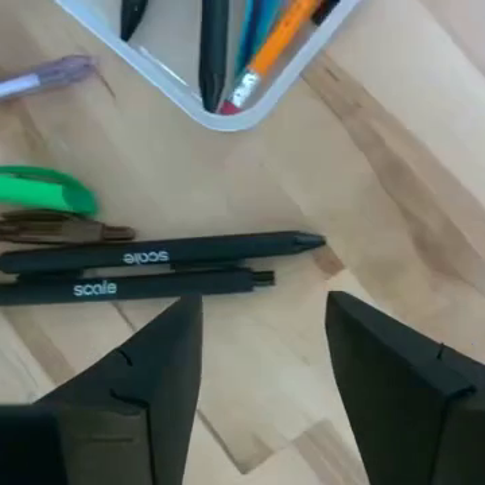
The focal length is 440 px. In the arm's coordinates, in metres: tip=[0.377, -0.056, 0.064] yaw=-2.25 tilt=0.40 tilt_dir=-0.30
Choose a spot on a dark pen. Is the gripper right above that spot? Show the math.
Dark pen: pixel (214, 59)
Spot straight below the gripper: (286, 289)
Gap right in the picture ≈ -0.025 m
Gap up in the picture ≈ 0.085 m
Picture right, in the arm's axes = (cos(yaw), sin(yaw)) = (cos(-2.25), sin(-2.25)) = (-0.628, -0.778)
Picture up, in the arm's axes = (-sin(yaw), cos(yaw)) = (0.778, -0.628)
Move = gap right · picture right + gap up · picture up = -0.025 · (-0.628, -0.778) + 0.085 · (0.778, -0.628) = (0.082, -0.034) m
New position = tip + move = (0.377, -0.056) + (0.082, -0.034) = (0.459, -0.090) m
Distance to move = √(0.082² + (-0.034)²) = 0.089 m
Lined up (within 0.02 m)? 0.089 ≥ 0.02, so no
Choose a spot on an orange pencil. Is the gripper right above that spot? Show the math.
Orange pencil: pixel (278, 42)
Spot straight below the gripper: (286, 289)
Gap right in the picture ≈ -0.003 m
Gap up in the picture ≈ 0.096 m
Picture right, in the arm's axes = (cos(yaw), sin(yaw)) = (cos(-2.25), sin(-2.25)) = (-0.628, -0.778)
Picture up, in the arm's axes = (-sin(yaw), cos(yaw)) = (0.778, -0.628)
Move = gap right · picture right + gap up · picture up = -0.003 · (-0.628, -0.778) + 0.096 · (0.778, -0.628) = (0.077, -0.058) m
New position = tip + move = (0.377, -0.056) + (0.077, -0.058) = (0.454, -0.114) m
Distance to move = √(0.077² + (-0.058)²) = 0.096 m
Lined up (within 0.02 m)? 0.096 ≥ 0.02, so no
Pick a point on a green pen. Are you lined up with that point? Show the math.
Green pen: pixel (26, 186)
Spot straight below the gripper: (286, 289)
Gap right in the picture ≈ -0.107 m
Gap up in the picture ≈ 0.042 m
Picture right, in the arm's axes = (cos(yaw), sin(yaw)) = (cos(-2.25), sin(-2.25)) = (-0.628, -0.778)
Picture up, in the arm's axes = (-sin(yaw), cos(yaw)) = (0.778, -0.628)
Move = gap right · picture right + gap up · picture up = -0.107 · (-0.628, -0.778) + 0.042 · (0.778, -0.628) = (0.100, 0.057) m
New position = tip + move = (0.377, -0.056) + (0.100, 0.057) = (0.477, 0.001) m
Distance to move = √(0.100² + 0.057²) = 0.115 m
Lined up (within 0.02 m)? 0.115 ≥ 0.02, so no
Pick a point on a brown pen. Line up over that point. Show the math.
Brown pen: pixel (38, 227)
Spot straight below the gripper: (286, 289)
Gap right in the picture ≈ -0.105 m
Gap up in the picture ≈ 0.026 m
Picture right, in the arm's axes = (cos(yaw), sin(yaw)) = (cos(-2.25), sin(-2.25)) = (-0.628, -0.778)
Picture up, in the arm's axes = (-sin(yaw), cos(yaw)) = (0.778, -0.628)
Move = gap right · picture right + gap up · picture up = -0.105 · (-0.628, -0.778) + 0.026 · (0.778, -0.628) = (0.086, 0.065) m
New position = tip + move = (0.377, -0.056) + (0.086, 0.065) = (0.463, 0.009) m
Distance to move = √(0.086² + 0.065²) = 0.108 m
Lined up already (within 0.02 m)? 0.108 ≥ 0.02, so no
